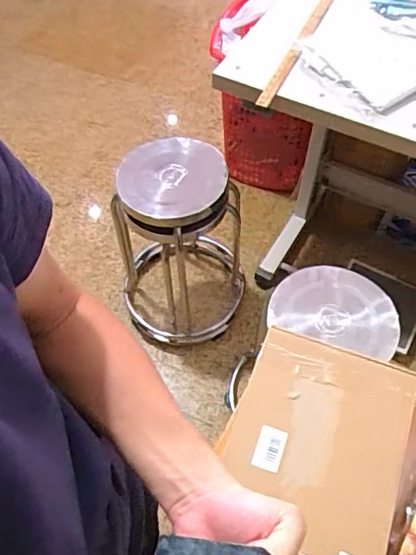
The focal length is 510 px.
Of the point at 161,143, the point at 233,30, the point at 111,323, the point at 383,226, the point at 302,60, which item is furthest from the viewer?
the point at 383,226

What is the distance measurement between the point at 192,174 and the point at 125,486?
2.828 feet

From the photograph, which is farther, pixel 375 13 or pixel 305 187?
pixel 305 187

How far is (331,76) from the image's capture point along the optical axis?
1096mm

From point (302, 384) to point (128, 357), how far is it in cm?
28.4

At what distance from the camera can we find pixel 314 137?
6.019 ft

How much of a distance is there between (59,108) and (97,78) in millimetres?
238

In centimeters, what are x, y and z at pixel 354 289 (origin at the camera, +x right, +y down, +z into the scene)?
(31.6, 2.6, 112.2)

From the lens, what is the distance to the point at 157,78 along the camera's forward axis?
7.076ft

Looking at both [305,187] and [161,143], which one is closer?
[161,143]

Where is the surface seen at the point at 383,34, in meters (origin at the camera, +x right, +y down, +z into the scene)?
(0.406, -0.564, 1.215)

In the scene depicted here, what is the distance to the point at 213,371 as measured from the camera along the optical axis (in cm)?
151.7

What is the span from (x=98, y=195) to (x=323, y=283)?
1010 millimetres

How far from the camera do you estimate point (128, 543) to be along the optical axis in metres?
0.448

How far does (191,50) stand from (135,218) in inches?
53.58

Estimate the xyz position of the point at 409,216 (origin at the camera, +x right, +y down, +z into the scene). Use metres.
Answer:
(0.623, -0.187, 1.613)

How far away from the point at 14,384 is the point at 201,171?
95.7 centimetres

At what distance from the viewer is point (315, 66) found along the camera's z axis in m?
1.113

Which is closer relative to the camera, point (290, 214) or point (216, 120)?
point (290, 214)

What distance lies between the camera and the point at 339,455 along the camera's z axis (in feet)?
2.071

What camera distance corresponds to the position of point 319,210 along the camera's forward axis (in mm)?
1603

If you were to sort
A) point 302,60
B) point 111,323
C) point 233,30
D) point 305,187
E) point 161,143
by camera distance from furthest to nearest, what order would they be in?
point 305,187 > point 233,30 > point 161,143 > point 302,60 > point 111,323

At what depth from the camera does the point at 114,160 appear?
1919 millimetres
